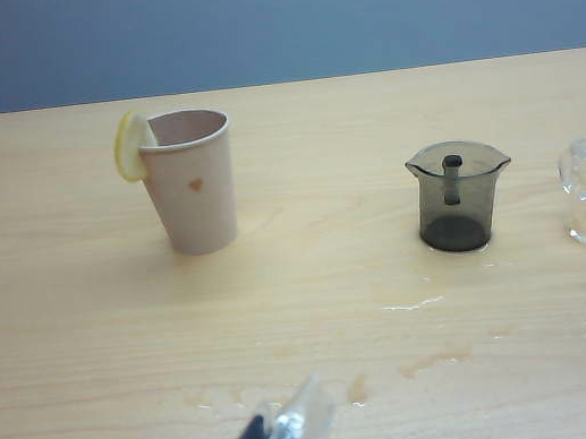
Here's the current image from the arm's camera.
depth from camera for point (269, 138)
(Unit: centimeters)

58.9 cm

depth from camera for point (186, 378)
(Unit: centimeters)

29.2 cm

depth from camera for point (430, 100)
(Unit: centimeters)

63.0 cm

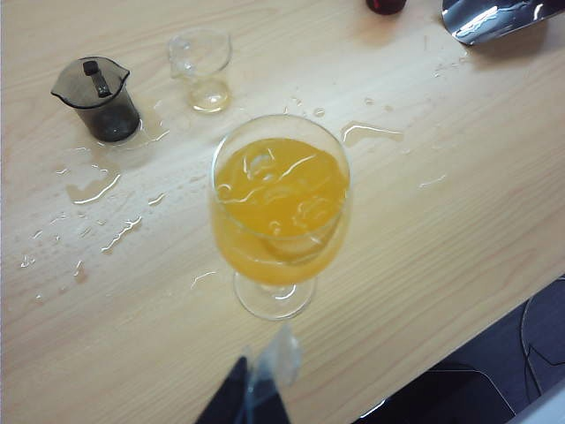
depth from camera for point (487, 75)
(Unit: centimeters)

46.6 cm

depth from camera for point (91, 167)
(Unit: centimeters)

39.6 cm

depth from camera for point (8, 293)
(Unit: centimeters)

34.5 cm

